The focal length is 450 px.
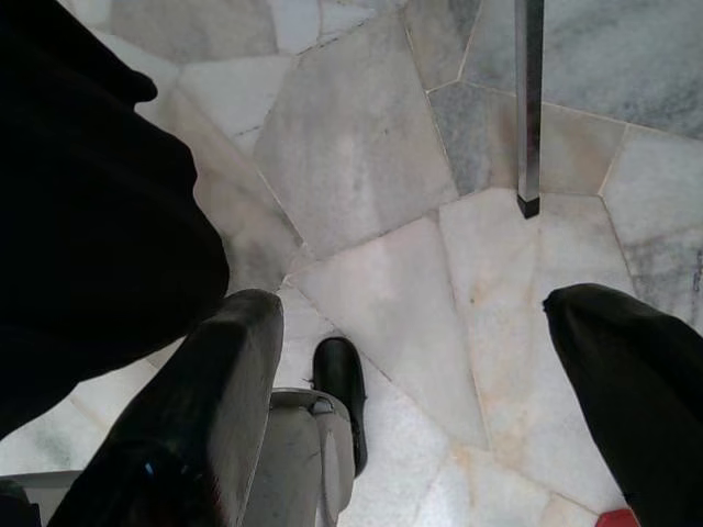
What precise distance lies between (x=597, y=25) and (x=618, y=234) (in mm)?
289

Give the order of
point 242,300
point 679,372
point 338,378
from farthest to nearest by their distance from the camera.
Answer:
point 338,378 > point 242,300 > point 679,372

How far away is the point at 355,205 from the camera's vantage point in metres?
0.632

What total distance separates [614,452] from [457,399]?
568 mm

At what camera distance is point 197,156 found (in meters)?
0.652

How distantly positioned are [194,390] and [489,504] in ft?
2.213

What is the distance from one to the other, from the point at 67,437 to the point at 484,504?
61.8 centimetres

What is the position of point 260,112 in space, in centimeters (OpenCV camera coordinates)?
(-13.1, -21.2, 64.9)

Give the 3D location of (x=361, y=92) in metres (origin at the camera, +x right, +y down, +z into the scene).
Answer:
(0.017, -0.237, 0.637)

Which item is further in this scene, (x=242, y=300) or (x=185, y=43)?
(x=185, y=43)

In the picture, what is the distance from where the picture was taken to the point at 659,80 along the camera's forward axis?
60.1 centimetres

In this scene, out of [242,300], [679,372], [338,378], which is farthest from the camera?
[338,378]

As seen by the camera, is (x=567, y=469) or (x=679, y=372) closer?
(x=679, y=372)

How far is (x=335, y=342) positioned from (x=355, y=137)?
11.48 inches

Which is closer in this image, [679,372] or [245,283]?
[679,372]

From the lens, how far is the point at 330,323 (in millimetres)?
631

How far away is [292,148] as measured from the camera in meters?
0.643

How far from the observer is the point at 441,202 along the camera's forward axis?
620mm

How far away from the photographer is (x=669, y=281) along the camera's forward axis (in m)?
0.598

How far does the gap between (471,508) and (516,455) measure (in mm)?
99

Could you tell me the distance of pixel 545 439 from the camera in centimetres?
60.4

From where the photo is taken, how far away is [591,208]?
1.980 feet

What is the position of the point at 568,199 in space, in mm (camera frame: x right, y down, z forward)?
(300, -79, 606)
